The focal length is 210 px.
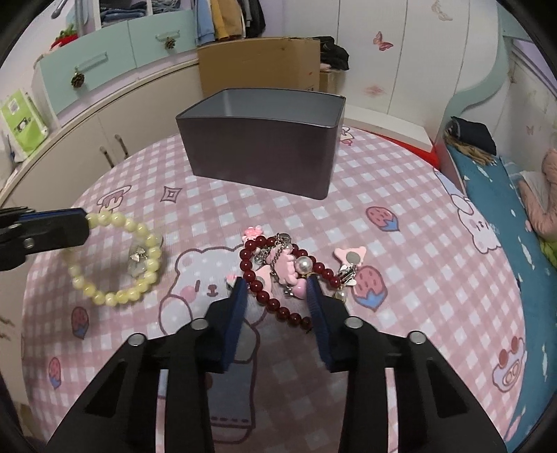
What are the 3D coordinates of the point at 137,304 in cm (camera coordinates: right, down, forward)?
(-10.1, 5.3, 12.9)

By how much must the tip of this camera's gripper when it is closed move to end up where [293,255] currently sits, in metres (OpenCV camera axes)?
(0.011, -0.021, 0.009)

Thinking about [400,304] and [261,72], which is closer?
[400,304]

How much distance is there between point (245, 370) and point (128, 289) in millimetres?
108

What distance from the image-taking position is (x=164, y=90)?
24.84 inches

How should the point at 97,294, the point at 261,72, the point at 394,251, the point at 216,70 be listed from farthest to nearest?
the point at 216,70 → the point at 261,72 → the point at 394,251 → the point at 97,294

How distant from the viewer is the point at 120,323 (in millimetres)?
118

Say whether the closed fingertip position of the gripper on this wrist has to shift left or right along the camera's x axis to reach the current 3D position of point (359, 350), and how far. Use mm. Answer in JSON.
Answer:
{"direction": "right", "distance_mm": 27}

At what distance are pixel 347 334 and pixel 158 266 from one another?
0.130 m

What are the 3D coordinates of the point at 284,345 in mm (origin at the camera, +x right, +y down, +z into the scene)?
(6, 66, 114)

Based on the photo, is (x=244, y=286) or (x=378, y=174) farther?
(x=378, y=174)

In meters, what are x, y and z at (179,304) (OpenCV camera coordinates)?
(-0.064, 0.049, 0.131)

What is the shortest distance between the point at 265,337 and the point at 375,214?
0.134 m

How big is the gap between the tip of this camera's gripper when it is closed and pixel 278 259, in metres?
0.020

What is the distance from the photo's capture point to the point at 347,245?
0.155m

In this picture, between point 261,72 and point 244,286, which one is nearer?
point 244,286

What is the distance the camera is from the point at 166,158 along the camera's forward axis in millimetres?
245

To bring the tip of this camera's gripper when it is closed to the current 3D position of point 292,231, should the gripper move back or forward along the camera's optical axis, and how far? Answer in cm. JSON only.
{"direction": "forward", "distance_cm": 3.6}

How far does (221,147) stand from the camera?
17.4cm

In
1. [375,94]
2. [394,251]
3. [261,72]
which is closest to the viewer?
[394,251]

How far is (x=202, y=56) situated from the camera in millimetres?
646

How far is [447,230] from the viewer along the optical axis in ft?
0.518

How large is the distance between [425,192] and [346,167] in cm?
9.5

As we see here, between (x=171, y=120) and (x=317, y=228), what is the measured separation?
86.8 cm

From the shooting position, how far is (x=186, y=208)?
0.185 m

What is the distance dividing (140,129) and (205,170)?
0.678 m

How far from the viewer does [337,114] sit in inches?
7.80
